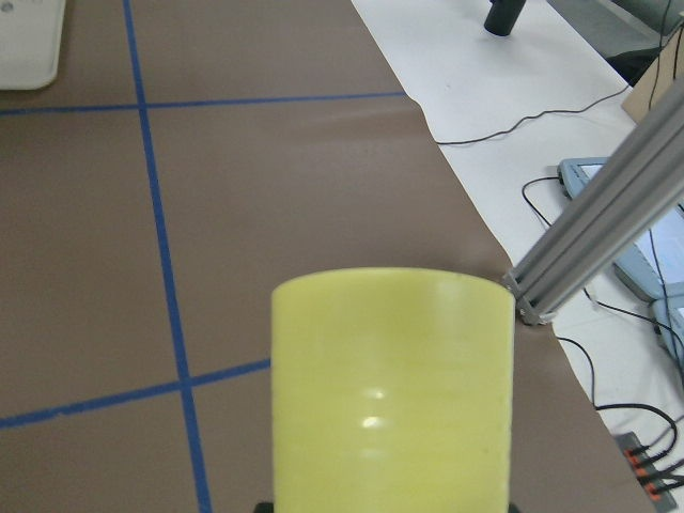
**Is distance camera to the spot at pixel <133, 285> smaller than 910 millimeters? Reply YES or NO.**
YES

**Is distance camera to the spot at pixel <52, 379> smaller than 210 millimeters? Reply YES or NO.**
NO

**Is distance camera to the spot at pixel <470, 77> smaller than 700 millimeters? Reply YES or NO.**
NO

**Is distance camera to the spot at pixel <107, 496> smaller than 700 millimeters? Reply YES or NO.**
YES

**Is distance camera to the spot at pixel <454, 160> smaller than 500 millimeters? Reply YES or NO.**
NO

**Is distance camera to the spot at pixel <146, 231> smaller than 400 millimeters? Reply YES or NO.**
NO

